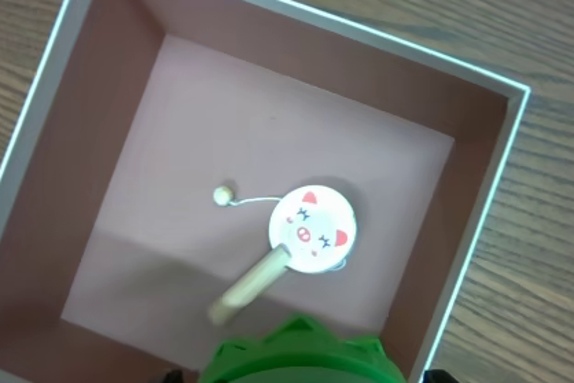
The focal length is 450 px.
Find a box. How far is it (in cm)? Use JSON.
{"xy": [208, 88], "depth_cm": 26.9}
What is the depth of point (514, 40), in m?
0.27
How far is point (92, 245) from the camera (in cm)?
27.1
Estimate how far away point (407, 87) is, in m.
0.21
